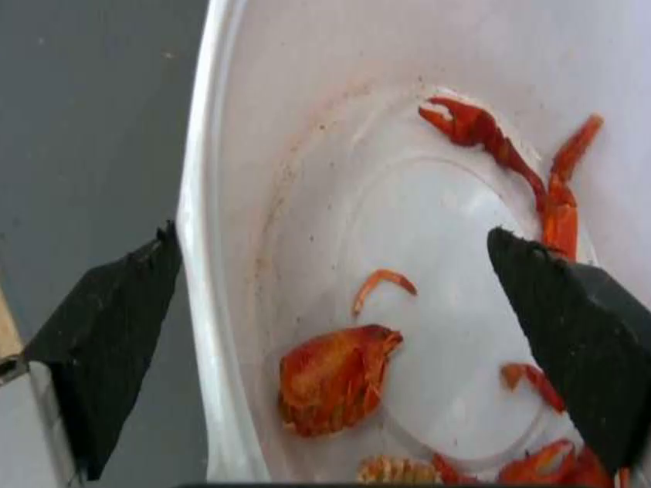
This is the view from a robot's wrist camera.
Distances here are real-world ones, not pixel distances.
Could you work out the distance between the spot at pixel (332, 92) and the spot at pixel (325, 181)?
approximately 1.4 inches

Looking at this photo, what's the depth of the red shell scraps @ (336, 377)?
approximately 6.0 inches

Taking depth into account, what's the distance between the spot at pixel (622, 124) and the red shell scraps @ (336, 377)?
approximately 6.6 inches

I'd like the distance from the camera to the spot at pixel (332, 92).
approximately 7.6 inches

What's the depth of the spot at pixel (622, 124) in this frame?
approximately 7.3 inches

